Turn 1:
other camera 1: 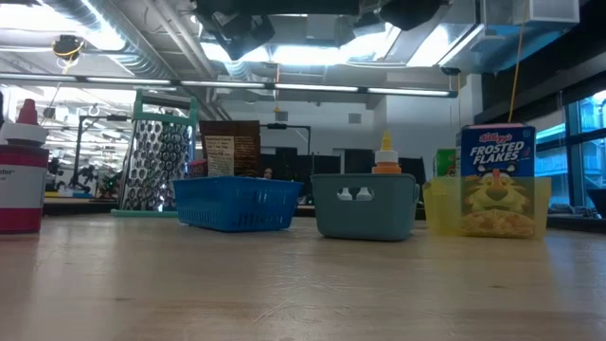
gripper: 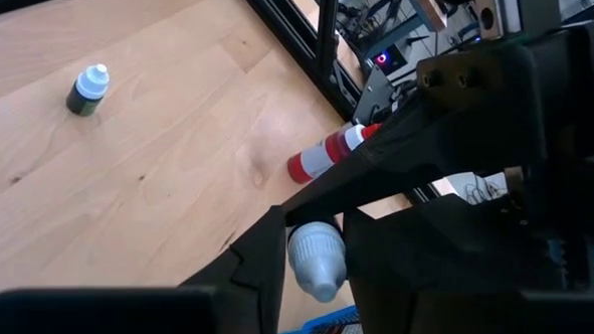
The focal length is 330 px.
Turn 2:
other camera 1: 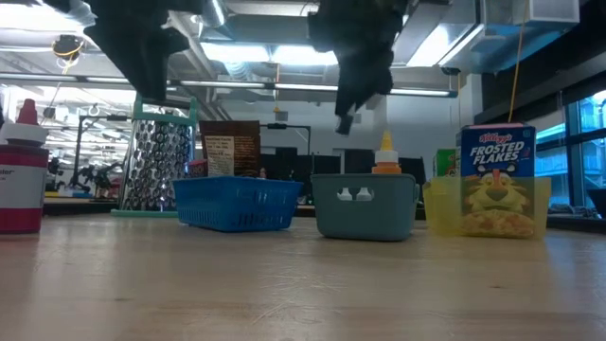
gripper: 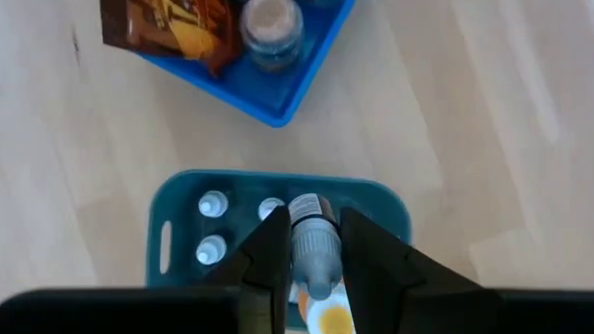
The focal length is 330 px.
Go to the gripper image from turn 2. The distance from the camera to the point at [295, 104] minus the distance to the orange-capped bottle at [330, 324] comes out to 4.5 centimeters.
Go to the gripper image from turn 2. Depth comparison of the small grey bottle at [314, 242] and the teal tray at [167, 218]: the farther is the teal tray.
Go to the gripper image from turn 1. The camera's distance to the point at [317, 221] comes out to 10.8 centimeters.
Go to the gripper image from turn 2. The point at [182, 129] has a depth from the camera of 25.3 centimeters.
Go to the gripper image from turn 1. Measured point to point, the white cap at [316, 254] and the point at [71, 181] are 19.1 centimeters apart.
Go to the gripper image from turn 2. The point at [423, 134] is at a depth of 25.2 centimeters.
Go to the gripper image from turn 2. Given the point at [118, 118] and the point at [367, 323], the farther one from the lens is the point at [118, 118].
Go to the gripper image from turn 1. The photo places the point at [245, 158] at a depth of 31.9 centimeters.
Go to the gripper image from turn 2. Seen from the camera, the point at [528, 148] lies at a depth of 25.1 centimeters.
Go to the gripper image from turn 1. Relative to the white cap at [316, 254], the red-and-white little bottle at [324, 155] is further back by 23.8 centimeters.
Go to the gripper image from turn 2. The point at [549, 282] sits 25.2 centimeters from the camera.
